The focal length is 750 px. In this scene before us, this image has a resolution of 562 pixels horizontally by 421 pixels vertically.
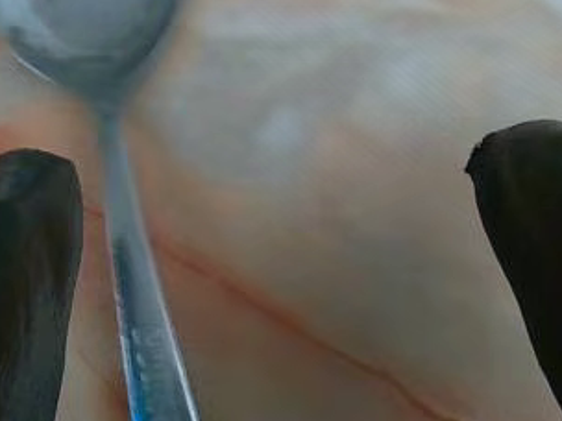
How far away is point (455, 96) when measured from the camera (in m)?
0.145

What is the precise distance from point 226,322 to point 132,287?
18mm

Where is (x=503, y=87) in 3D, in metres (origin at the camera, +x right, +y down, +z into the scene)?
(0.043, -0.024, 0.145)

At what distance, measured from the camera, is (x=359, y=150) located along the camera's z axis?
14.0 centimetres

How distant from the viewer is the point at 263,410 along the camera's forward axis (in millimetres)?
118

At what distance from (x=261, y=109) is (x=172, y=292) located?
1.62 inches

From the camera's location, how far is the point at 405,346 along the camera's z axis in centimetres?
12.1

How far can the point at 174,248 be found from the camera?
132 millimetres

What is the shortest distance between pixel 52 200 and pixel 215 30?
80mm

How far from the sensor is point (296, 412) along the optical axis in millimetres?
118

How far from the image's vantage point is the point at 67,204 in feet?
0.301

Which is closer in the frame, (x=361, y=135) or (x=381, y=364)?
(x=381, y=364)

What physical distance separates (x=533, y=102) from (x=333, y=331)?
6.0cm

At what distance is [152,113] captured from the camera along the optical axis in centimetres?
14.6

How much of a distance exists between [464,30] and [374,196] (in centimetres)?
4.4

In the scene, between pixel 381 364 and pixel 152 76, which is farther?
pixel 152 76

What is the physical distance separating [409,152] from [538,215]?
0.053m

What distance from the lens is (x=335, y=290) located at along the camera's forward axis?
0.127 meters

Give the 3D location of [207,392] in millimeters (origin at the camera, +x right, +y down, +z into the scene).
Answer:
(-12, 30, 120)

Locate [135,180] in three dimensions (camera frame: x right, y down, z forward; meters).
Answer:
(-0.028, -0.006, 0.140)
